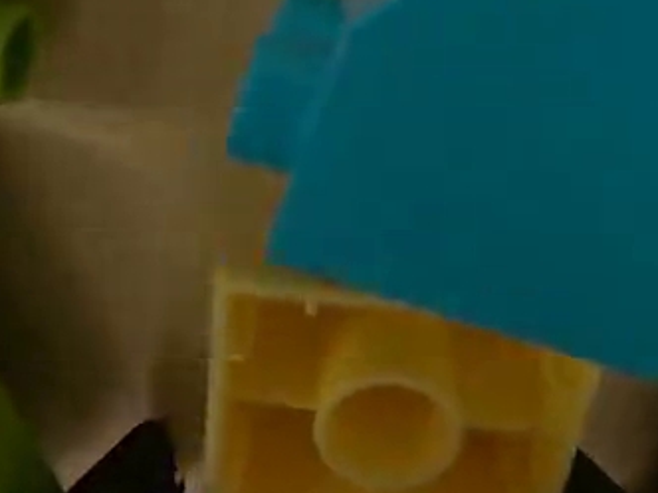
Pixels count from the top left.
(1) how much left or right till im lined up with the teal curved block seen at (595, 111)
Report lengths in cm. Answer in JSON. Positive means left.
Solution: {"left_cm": -1.5}
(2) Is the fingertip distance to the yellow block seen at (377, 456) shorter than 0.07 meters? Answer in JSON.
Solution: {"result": true}
